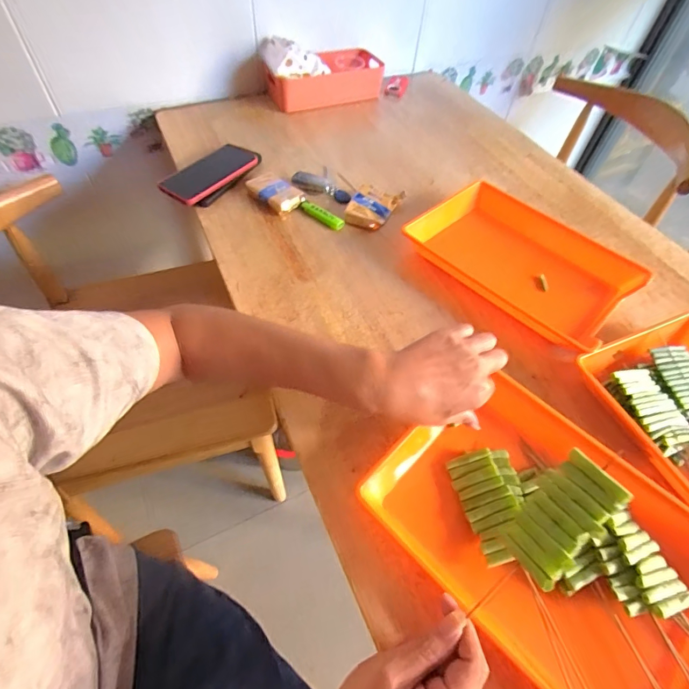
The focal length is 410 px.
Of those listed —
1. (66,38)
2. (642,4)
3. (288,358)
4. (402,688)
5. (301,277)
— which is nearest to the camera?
(402,688)

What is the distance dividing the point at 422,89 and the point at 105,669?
1.088 metres

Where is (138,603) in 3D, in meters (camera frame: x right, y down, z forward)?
(-0.209, 0.260, 0.440)

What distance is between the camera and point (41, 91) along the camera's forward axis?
0.612 m

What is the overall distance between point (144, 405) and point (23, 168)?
47.4 centimetres

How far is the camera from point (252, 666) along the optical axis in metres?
0.411

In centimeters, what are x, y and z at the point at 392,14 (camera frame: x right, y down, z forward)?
(10.8, -74.7, 88.8)

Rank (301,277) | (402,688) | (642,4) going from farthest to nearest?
(642,4), (301,277), (402,688)

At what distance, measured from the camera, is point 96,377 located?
0.982ft

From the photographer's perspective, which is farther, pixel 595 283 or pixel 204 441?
pixel 204 441

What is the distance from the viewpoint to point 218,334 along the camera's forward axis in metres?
0.390

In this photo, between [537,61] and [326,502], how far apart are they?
4.126ft

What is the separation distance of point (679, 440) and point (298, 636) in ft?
2.569

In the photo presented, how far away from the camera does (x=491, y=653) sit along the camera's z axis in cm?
34.2

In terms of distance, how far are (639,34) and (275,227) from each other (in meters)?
1.281

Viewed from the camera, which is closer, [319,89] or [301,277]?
[301,277]

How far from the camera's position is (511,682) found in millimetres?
332

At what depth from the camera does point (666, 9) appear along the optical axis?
42.24 inches

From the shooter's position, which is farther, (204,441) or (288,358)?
(204,441)

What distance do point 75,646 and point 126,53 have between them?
82.4 centimetres

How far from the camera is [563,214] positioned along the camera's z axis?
2.210 feet

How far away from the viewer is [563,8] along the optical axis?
3.194 feet

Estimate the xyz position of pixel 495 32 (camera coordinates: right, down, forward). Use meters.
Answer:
(0.373, -0.776, 0.974)
